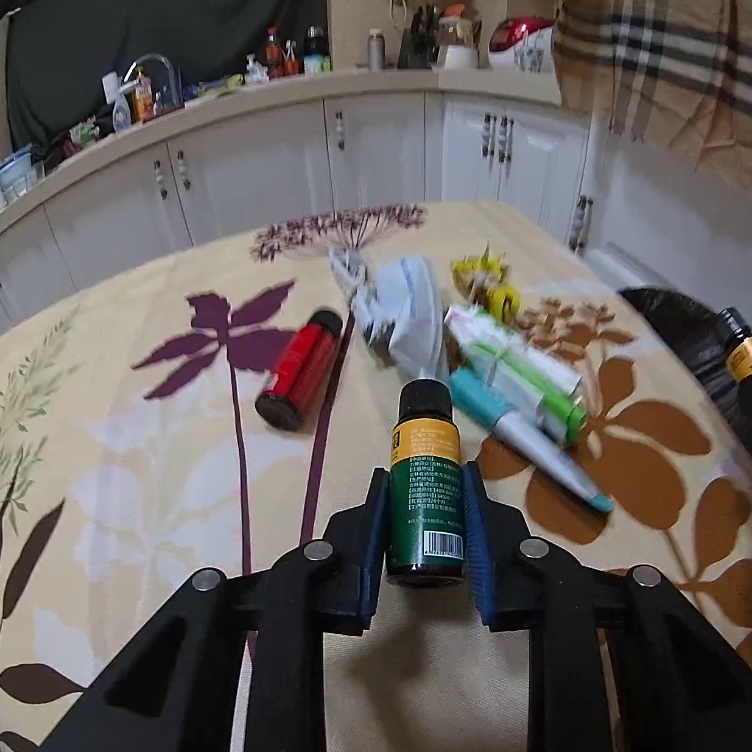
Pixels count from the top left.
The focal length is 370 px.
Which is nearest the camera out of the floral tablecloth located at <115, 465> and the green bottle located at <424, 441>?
The green bottle.
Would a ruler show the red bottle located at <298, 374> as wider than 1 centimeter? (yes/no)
Yes.
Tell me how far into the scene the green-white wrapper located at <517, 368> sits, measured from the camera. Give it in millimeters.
156 millimeters.
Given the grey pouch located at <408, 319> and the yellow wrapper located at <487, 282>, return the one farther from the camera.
The yellow wrapper.
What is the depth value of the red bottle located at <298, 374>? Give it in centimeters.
16.1 centimeters.
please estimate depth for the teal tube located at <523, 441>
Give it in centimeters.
14.6 centimeters.
